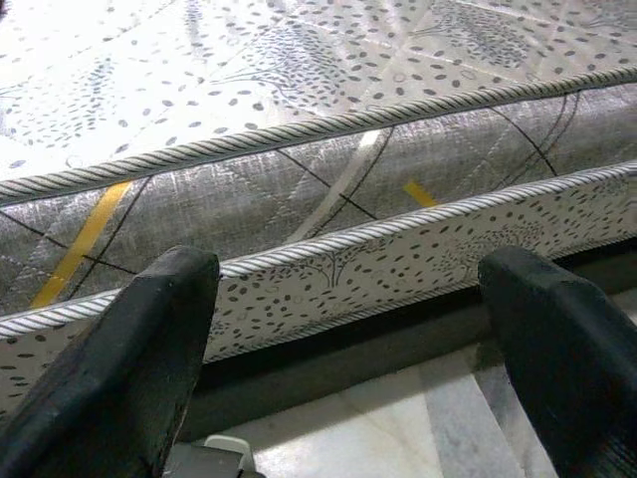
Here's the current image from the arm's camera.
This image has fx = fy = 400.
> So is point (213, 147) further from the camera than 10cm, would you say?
yes
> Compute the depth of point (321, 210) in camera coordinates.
around 24.1cm
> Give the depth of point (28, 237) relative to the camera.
around 19.7cm
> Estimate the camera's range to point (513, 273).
around 8.7cm
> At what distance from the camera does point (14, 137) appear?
around 21.8cm
